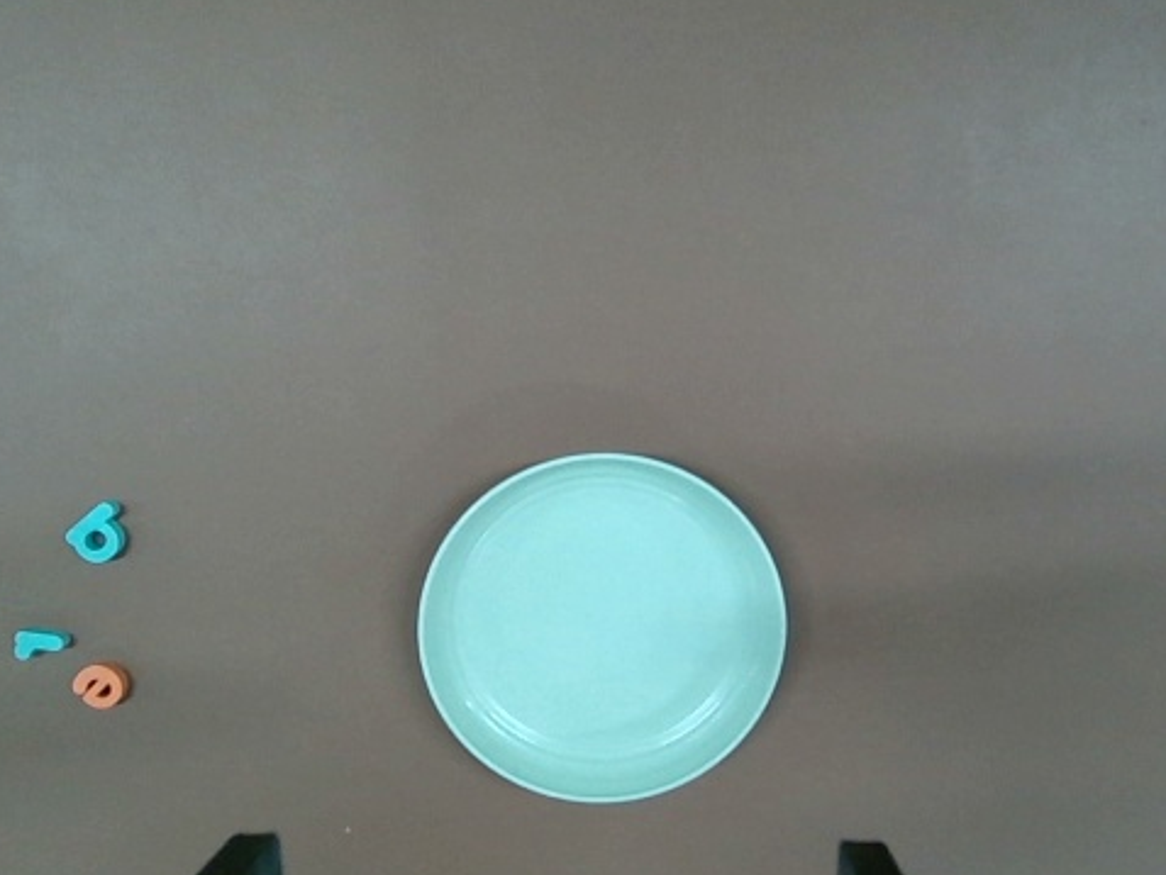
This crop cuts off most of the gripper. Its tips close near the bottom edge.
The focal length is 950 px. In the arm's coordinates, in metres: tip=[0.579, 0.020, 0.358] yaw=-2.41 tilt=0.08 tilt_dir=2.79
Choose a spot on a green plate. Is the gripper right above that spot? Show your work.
Green plate: at (603, 627)
Where the gripper would land: (578, 505)
Error right in the picture ≈ 0.012 m
Error up in the picture ≈ -0.070 m
Picture right, in the arm's axes = (cos(yaw), sin(yaw)) = (cos(-2.41), sin(-2.41)) = (-0.744, -0.668)
Picture up, in the arm's axes = (-sin(yaw), cos(yaw)) = (0.668, -0.744)
Move = error right × picture right + error up × picture up = 0.012 × (-0.744, -0.668) + (-0.070) × (0.668, -0.744) = (-0.056, 0.044) m
Goal = tip + move = (0.579, 0.020) + (-0.056, 0.044) = (0.523, 0.064) m
Length of the move = √((-0.056)² + 0.044²) = 0.071 m
Lined up (within 0.02 m)? 0.071 ≥ 0.02, so no
